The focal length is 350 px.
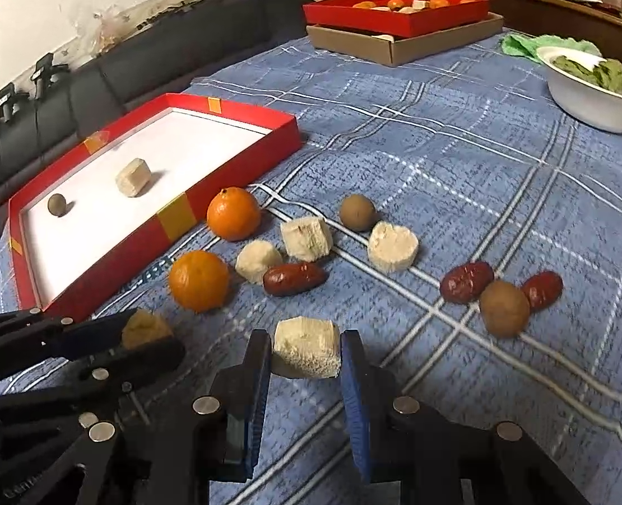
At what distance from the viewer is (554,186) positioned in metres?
0.20

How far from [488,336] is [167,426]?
0.458ft

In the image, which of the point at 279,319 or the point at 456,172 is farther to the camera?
the point at 456,172

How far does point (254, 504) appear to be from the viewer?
11.1cm

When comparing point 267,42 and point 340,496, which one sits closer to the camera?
point 340,496

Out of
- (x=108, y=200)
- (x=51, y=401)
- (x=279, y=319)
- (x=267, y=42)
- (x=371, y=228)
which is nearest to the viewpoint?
(x=51, y=401)

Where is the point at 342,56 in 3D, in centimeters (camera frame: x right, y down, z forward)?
(4.9, -30.0, 46.6)

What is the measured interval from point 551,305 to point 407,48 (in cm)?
38.4

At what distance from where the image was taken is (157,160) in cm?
32.6

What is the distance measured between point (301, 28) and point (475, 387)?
4.668 feet

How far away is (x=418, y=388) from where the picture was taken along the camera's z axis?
13.6 cm

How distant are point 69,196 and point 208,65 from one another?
102.8 cm

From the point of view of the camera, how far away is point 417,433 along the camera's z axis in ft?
0.22

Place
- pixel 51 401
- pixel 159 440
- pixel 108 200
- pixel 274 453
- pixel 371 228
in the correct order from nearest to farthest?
pixel 159 440, pixel 51 401, pixel 274 453, pixel 371 228, pixel 108 200

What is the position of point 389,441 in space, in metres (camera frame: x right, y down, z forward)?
(0.018, 0.043, 0.068)

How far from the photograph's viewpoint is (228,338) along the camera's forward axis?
0.17 m

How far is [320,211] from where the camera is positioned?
0.22m

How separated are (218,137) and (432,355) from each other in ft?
0.95

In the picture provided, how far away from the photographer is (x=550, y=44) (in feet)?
1.17

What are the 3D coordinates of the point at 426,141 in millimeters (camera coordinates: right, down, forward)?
(94, -90, 260)

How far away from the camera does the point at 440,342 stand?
0.15 meters

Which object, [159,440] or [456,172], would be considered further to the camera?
[456,172]

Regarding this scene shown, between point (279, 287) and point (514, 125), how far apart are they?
251 millimetres
